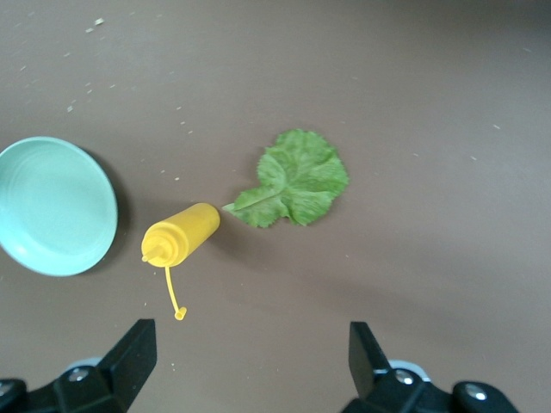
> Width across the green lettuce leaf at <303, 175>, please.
~107 millimeters
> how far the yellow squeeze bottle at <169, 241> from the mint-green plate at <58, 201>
~276 millimeters
